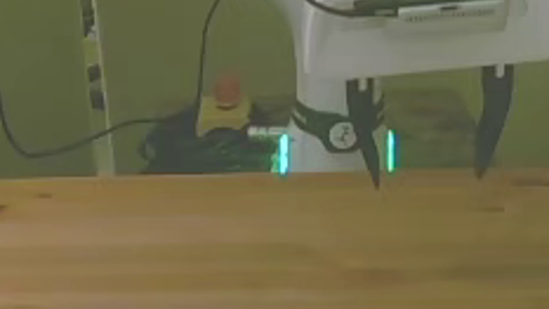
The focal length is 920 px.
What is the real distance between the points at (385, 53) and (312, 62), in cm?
5.6
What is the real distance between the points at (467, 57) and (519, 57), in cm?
4.0
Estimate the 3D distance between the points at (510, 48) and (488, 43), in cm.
1.7
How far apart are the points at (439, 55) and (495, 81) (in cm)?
5.4
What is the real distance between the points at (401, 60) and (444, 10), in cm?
4.7
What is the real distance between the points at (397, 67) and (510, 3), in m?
0.094
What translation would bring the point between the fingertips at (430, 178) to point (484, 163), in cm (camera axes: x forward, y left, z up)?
-1.8, -4.0, 1.0
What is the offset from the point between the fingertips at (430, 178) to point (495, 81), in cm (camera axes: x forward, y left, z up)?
-5.1, -3.9, 7.2
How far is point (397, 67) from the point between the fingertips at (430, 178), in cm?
11.0
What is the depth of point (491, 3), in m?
0.687
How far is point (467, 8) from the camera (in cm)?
68.9
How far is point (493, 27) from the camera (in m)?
0.693
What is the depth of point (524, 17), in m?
0.689
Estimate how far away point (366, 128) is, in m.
0.740
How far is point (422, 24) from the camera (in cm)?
69.3
